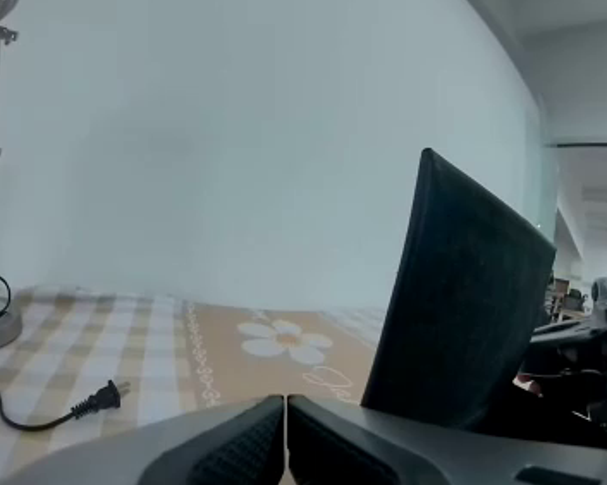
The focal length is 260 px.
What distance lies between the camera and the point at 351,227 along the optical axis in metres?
0.716

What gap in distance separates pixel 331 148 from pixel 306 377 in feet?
1.794

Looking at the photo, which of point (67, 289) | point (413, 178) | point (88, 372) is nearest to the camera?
point (88, 372)

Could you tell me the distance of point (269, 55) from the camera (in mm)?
555

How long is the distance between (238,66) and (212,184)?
282 millimetres

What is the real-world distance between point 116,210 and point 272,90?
0.433 metres

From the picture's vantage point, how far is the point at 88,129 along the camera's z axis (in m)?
0.388

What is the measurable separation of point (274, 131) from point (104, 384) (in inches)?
22.50

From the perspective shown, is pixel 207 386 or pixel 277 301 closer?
pixel 207 386

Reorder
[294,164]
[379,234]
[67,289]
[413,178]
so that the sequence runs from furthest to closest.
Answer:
1. [413,178]
2. [379,234]
3. [294,164]
4. [67,289]

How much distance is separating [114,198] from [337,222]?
0.525 metres

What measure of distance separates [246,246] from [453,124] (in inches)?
37.51

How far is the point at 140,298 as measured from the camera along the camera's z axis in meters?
0.447

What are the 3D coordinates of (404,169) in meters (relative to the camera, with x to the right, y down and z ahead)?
(0.326, -0.238, 0.809)

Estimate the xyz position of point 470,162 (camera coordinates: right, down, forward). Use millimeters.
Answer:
(725, -359, 1029)

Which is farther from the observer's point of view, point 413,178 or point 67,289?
point 413,178

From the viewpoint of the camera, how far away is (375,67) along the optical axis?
2.362ft

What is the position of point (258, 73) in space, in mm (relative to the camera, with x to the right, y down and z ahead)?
(-96, -395, 547)

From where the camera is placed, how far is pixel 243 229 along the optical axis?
0.563 m

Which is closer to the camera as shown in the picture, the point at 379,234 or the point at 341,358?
the point at 341,358

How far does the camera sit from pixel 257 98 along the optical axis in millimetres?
552

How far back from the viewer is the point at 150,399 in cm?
20.7

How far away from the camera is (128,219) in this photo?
44.3cm
